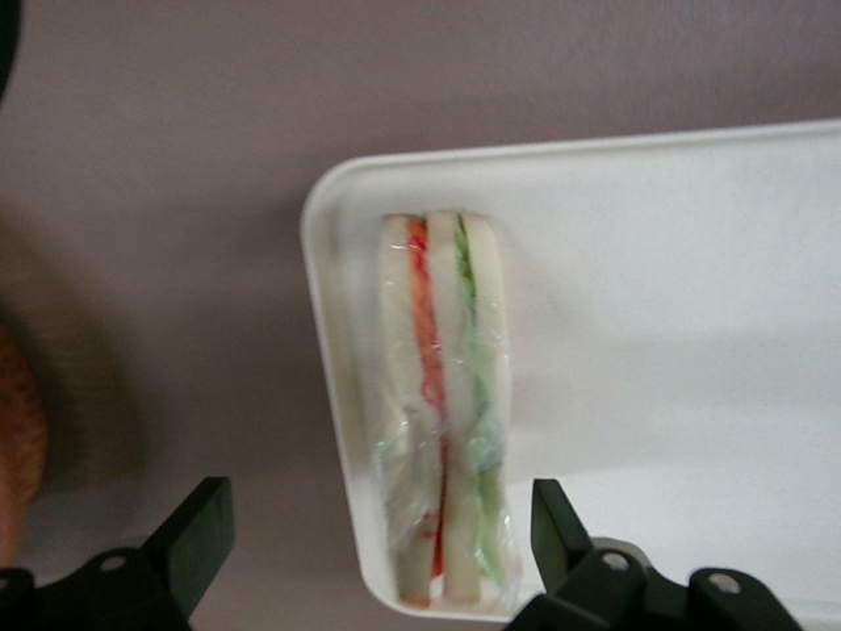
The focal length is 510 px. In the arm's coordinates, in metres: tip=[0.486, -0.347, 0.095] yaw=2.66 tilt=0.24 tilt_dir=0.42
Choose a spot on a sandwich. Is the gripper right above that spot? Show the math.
Sandwich: pixel (446, 409)
Spot straight below the gripper: (407, 420)
Offset right in the image ≈ 0.015 m
Offset up in the image ≈ 0.004 m
Image right, in the arm's axes = (cos(yaw), sin(yaw)) = (cos(2.66), sin(2.66)) = (-0.886, 0.463)
Image up, in the arm's axes = (-sin(yaw), cos(yaw)) = (-0.463, -0.886)
Move = offset right × image right + offset up × image up = 0.015 × (-0.886, 0.463) + 0.004 × (-0.463, -0.886) = (-0.015, 0.003) m
New position = tip + move = (0.486, -0.347) + (-0.015, 0.003) = (0.471, -0.344) m
Distance to move = √((-0.015)² + 0.003²) = 0.015 m
Lined up (within 0.02 m)? 0.015 < 0.02, so yes
